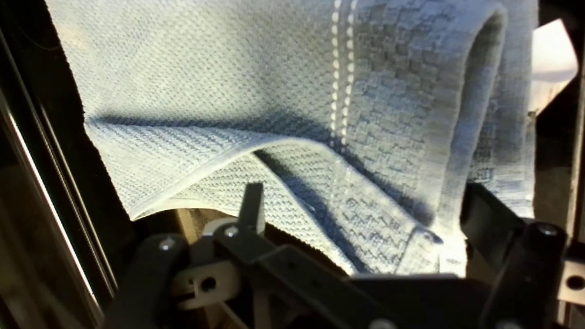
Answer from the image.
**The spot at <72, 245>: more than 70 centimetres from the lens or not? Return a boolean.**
false

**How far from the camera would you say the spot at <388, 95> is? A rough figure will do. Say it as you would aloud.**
sixteen centimetres

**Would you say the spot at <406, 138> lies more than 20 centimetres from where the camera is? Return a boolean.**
false

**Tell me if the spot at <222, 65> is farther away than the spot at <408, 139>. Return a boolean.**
true

